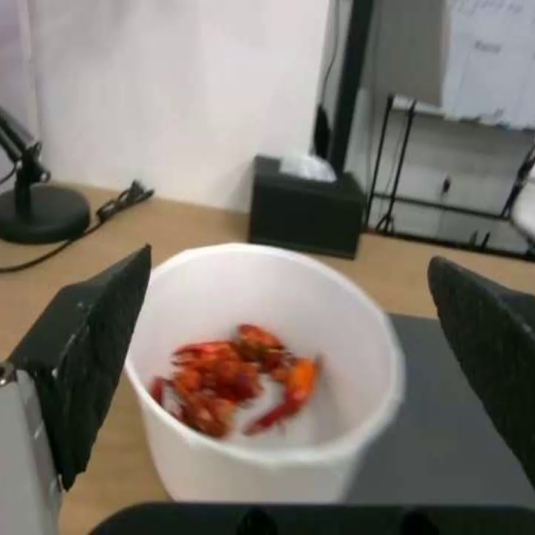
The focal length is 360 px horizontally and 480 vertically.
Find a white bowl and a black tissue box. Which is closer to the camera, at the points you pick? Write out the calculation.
White bowl: at (207, 290), depth: about 39.4 cm
Black tissue box: at (311, 216), depth: about 63.3 cm
Compare the depths: 39.4 < 63.3
Closer to the camera: white bowl
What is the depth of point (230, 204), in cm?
76.4
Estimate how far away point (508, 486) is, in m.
0.34
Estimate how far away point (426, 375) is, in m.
0.44
